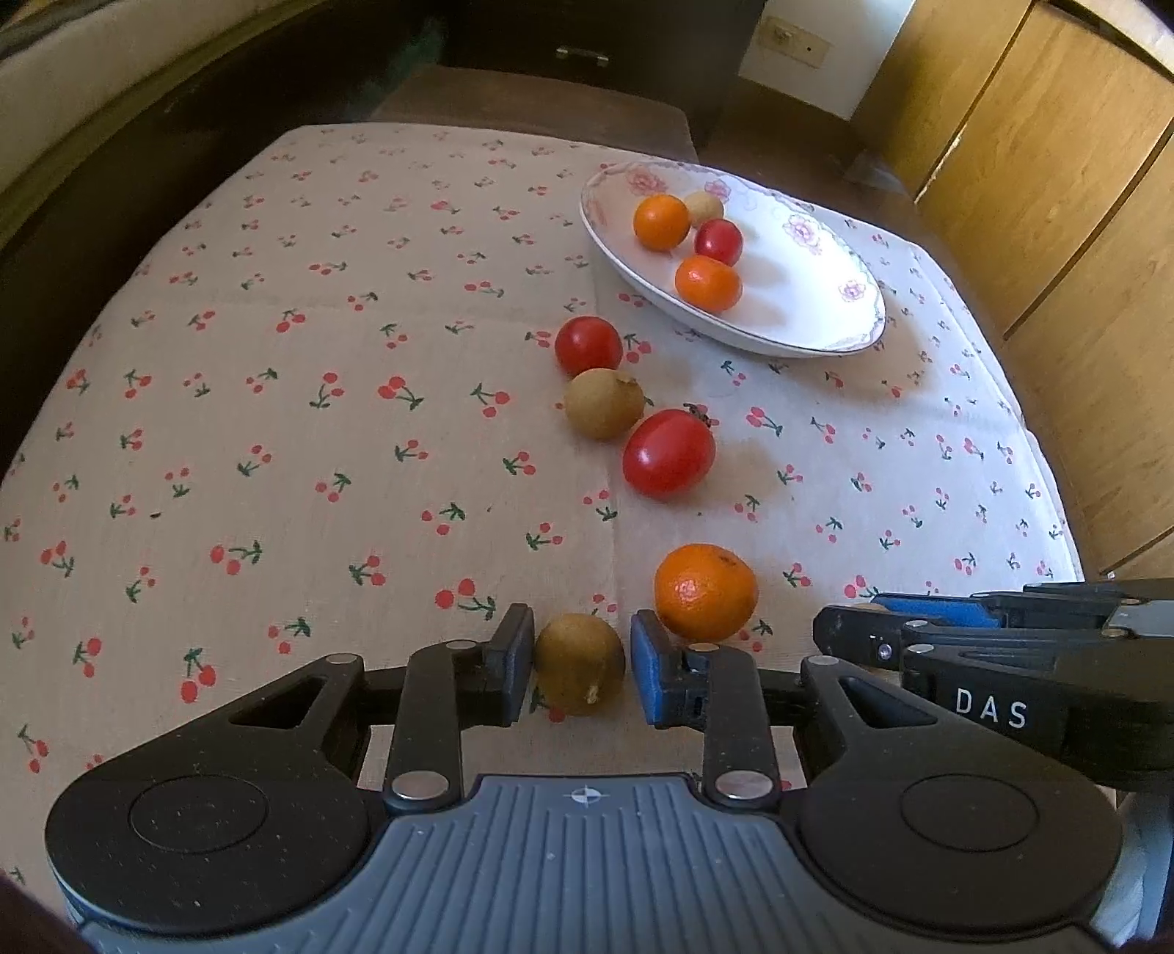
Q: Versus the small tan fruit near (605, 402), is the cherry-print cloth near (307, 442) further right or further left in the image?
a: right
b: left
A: b: left
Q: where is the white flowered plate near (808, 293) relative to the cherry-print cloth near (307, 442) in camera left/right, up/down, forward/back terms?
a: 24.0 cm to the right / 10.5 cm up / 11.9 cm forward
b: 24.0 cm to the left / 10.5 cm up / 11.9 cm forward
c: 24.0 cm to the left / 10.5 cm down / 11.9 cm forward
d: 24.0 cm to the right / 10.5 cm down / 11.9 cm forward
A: a: 24.0 cm to the right / 10.5 cm up / 11.9 cm forward
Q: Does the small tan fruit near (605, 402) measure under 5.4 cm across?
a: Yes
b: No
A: a: Yes
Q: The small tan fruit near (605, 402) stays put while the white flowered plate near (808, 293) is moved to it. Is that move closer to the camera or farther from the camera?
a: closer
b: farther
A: a: closer
